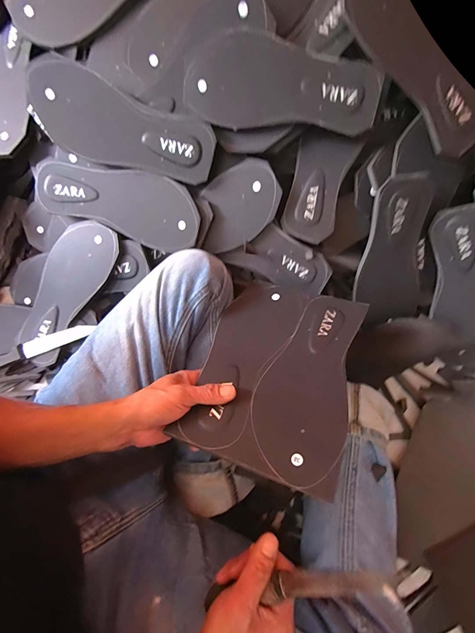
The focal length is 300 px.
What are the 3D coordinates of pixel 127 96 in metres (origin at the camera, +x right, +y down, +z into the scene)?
(-0.145, -0.289, 0.397)

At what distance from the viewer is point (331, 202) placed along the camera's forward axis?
447 mm

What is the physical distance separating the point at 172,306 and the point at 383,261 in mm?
328

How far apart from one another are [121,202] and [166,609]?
51.9 centimetres

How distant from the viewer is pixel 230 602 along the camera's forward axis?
25.6cm

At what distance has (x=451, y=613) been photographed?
433 millimetres

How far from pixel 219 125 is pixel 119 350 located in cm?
33.3

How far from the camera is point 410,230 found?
44.3 centimetres

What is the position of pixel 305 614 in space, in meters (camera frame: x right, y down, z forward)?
(0.076, 0.334, 0.339)

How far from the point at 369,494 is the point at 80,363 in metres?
0.418

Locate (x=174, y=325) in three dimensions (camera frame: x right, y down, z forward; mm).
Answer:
(-82, 12, 397)

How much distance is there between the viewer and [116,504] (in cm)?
36.1

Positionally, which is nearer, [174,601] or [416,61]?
[174,601]

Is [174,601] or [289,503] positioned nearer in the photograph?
[174,601]

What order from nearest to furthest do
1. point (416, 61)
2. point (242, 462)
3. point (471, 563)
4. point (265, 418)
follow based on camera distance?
point (242, 462)
point (265, 418)
point (416, 61)
point (471, 563)

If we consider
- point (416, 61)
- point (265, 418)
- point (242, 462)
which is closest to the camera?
point (242, 462)

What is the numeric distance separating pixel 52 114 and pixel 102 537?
53.0 cm

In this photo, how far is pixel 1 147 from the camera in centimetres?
44.5

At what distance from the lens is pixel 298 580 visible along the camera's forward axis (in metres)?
0.257

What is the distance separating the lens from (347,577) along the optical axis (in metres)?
0.231

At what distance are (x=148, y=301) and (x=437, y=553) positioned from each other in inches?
23.87

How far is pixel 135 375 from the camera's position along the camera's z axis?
1.283ft

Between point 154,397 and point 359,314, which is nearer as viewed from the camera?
point 154,397
